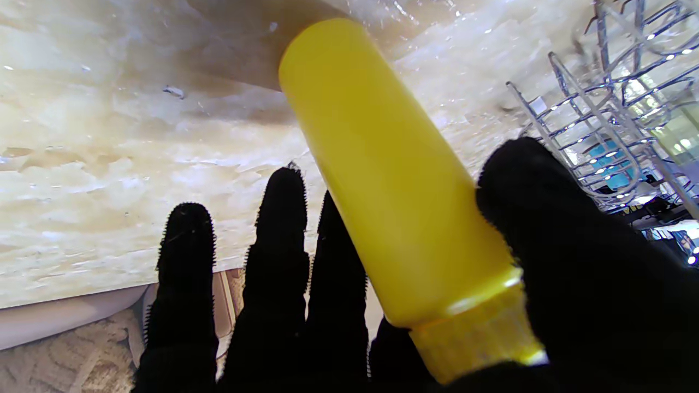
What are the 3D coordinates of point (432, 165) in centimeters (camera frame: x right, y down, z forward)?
(2.7, -0.8, 8.5)

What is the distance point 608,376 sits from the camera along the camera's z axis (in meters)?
0.04

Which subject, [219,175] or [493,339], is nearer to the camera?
[493,339]

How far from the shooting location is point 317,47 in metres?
0.11

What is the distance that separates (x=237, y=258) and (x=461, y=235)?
0.37m

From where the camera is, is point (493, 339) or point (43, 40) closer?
point (493, 339)

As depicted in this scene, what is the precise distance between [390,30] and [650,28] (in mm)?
192

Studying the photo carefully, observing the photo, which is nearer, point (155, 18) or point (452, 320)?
point (452, 320)

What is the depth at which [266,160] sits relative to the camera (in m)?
0.21

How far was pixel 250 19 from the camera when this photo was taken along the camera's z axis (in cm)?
11.6

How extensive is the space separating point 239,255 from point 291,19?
1.070 feet

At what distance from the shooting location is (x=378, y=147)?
0.292 feet

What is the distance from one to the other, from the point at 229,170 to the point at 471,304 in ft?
0.57

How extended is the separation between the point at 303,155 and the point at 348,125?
4.92 inches

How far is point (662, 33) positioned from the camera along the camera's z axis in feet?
0.66

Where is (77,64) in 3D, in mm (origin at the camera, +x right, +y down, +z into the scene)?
(-97, -49, 111)

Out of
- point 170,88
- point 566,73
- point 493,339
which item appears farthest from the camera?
point 566,73

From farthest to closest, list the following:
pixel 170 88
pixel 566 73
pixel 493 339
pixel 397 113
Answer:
pixel 566 73 → pixel 170 88 → pixel 397 113 → pixel 493 339

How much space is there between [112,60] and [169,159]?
0.229ft

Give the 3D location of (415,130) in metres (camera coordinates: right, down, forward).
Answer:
(0.024, -0.019, 0.090)

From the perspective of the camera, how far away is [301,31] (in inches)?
4.96

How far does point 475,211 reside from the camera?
3.09 inches

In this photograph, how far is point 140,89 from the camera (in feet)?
0.42
